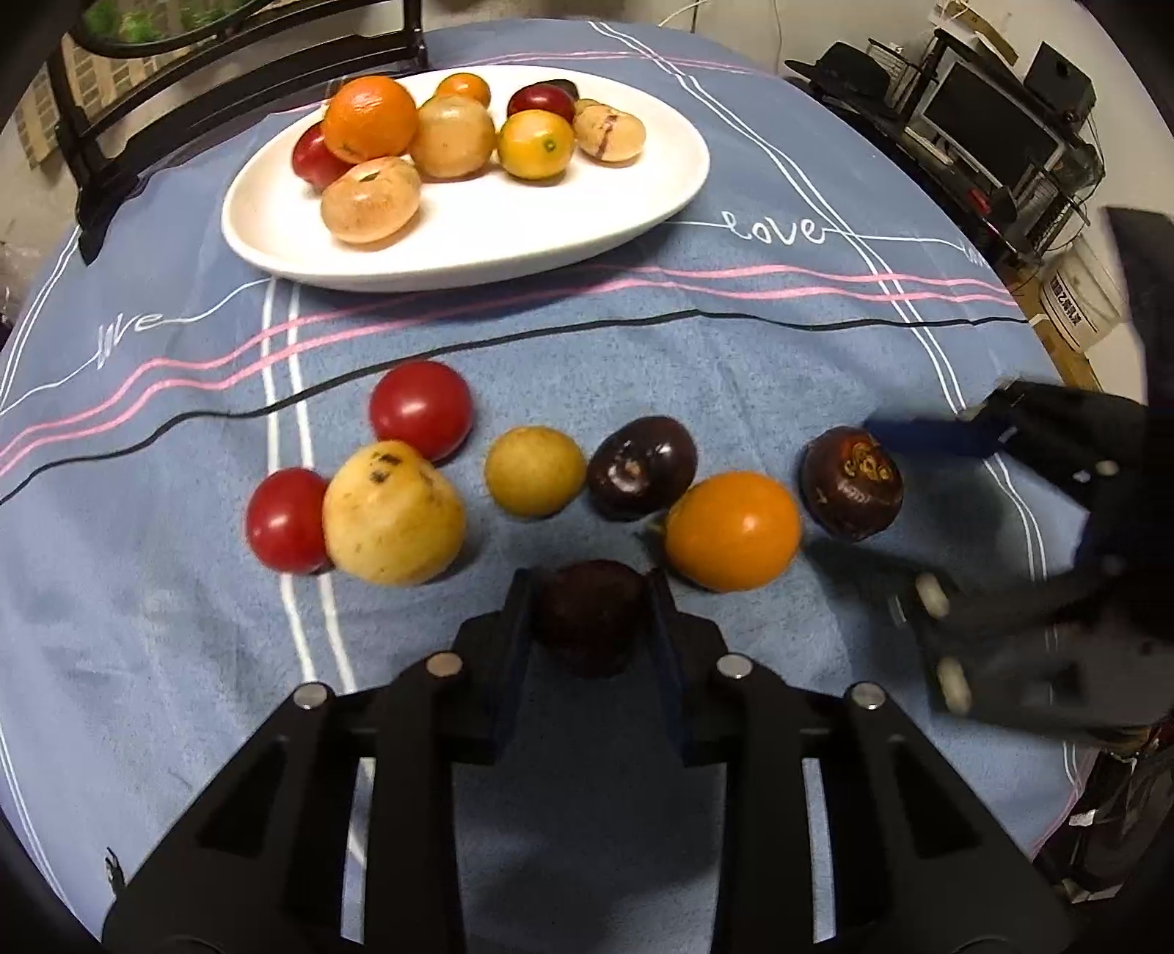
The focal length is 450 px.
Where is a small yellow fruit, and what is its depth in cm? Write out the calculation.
Location: (535, 472)
Edges: (483, 472), (586, 472)
Size in pixels = 586 - 483 = 103 px
Real size ≈ 2.9 cm
Depth = focal length * real size / size in pixels = 450 * 2.9 / 103 = 12.7 cm
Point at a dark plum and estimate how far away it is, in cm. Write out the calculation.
Location: (640, 467)
Edges: (587, 488), (695, 447)
Size in pixels = sqrt((695 - 587)^2 + (488 - 447)^2) = 116 px
Real size ≈ 3.2 cm
Depth = focal length * real size / size in pixels = 450 * 3.2 / 116 = 12.4 cm
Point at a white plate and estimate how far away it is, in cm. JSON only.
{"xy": [587, 213], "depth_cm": 18.7}
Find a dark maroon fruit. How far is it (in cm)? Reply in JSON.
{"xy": [588, 616], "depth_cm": 10.3}
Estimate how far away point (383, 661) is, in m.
0.111
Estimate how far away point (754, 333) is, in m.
0.169
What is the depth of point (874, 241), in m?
0.219
